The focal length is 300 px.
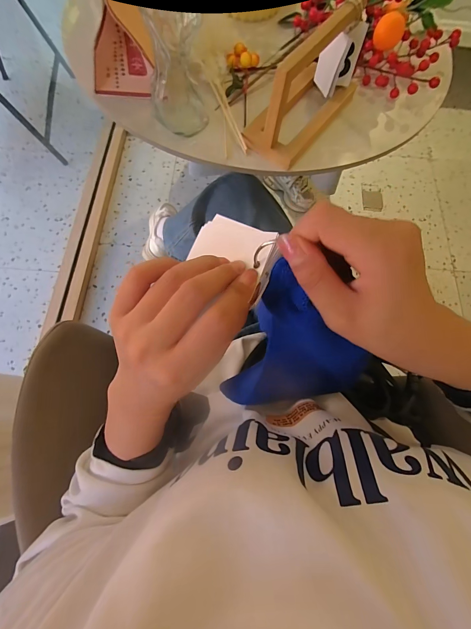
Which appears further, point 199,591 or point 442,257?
point 442,257

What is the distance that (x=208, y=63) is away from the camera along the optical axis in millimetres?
461

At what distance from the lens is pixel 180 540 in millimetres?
163

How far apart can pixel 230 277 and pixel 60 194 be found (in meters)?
1.415

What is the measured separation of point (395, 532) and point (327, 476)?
46mm

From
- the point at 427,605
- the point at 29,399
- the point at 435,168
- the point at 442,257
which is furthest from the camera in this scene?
the point at 435,168

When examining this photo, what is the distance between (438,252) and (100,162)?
1445 mm

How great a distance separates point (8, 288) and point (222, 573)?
129.7 centimetres

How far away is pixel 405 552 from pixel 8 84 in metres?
2.265

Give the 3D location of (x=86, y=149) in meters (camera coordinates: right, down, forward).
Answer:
(-0.692, -0.769, 1.398)

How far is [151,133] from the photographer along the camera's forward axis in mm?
444

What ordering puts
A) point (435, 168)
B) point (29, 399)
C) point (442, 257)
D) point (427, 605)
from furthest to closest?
point (435, 168)
point (442, 257)
point (29, 399)
point (427, 605)

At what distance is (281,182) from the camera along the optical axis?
1.266m

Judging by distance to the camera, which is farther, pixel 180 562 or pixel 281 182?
pixel 281 182

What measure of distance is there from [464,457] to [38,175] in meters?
1.646

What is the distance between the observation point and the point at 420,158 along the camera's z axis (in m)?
1.428

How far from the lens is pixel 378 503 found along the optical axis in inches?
6.90

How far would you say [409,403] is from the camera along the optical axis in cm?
39.1

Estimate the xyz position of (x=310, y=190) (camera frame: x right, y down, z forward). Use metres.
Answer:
(0.306, -0.503, 1.223)

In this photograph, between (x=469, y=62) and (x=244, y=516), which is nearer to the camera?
(x=244, y=516)

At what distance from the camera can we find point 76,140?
1.419 meters

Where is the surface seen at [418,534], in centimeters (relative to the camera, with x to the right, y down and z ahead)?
(9.6, 11.6, 15.8)

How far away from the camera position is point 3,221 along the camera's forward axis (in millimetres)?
1220
